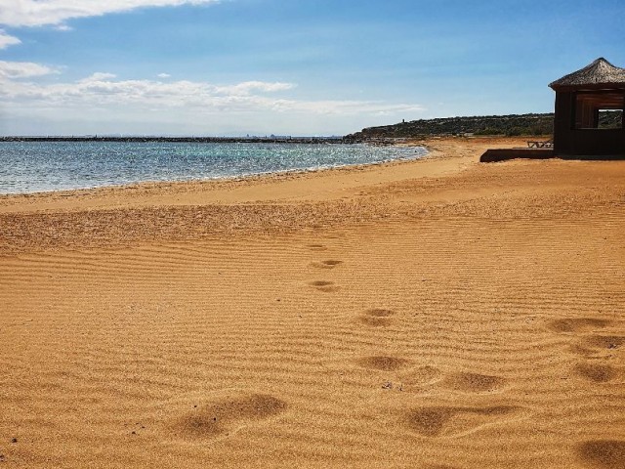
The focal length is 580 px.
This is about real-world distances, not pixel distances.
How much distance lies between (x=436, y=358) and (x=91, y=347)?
104 inches

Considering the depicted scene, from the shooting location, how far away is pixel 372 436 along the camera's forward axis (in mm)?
3129

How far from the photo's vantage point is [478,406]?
3.42m

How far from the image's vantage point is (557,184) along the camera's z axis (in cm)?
1534

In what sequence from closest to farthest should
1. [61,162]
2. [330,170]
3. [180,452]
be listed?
[180,452]
[330,170]
[61,162]

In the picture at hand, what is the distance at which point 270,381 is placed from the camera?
151 inches

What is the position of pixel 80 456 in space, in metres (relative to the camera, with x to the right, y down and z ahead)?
(-1.20, 1.15, 2.98)

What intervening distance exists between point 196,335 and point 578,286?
3.80 meters

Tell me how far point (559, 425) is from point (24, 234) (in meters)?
9.15

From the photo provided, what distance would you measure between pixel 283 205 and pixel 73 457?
1089 centimetres

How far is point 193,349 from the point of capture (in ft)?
14.5

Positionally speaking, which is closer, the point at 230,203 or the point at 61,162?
the point at 230,203

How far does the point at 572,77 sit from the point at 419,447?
24.0m

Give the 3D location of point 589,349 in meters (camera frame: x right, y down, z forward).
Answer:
(2.03, 0.84, 4.21)

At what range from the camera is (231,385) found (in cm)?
376

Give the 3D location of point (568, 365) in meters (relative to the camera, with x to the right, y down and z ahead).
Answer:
(1.76, 0.90, 3.95)

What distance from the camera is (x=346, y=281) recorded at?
6.40m

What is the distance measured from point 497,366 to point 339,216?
24.7 feet

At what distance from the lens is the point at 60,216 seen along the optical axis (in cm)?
1227

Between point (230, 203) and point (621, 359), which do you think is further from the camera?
point (230, 203)

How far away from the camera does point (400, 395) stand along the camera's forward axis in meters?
3.58

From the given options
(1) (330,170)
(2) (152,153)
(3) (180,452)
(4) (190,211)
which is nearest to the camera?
(3) (180,452)

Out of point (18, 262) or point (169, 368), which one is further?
point (18, 262)
